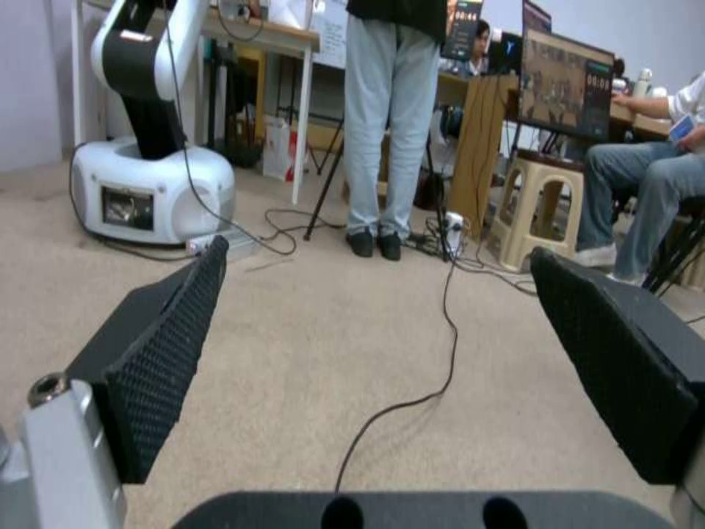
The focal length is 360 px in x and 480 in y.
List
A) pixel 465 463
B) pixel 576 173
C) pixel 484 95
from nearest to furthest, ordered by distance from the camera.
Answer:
pixel 465 463 < pixel 576 173 < pixel 484 95

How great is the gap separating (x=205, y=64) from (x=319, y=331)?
2333 mm

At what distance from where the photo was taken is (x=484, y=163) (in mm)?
2159

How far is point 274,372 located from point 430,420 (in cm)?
36.7

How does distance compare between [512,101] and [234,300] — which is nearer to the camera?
[234,300]

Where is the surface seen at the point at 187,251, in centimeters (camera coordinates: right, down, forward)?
(-60.8, -3.6, 131.2)

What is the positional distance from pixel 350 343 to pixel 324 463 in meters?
0.377

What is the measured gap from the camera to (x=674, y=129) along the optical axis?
1.713 metres

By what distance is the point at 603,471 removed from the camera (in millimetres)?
748

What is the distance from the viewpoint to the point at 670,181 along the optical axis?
1.569m

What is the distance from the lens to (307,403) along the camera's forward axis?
2.538ft

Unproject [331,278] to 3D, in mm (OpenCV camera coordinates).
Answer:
(-84, 38, 1366)

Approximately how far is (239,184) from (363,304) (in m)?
1.436

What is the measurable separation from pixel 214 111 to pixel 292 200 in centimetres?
117.8

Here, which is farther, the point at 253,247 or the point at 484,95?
the point at 484,95

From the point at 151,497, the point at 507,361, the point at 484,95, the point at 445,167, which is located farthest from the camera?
the point at 445,167

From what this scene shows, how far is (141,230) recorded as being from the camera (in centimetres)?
124.9

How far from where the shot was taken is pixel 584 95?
5.864 feet

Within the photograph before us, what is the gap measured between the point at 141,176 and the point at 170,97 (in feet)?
0.730

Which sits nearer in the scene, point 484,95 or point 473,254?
point 473,254

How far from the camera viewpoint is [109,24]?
115.5 centimetres

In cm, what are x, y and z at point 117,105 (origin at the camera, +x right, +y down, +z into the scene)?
(-161.6, -81.7, 243.4)

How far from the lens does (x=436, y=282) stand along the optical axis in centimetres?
151.0
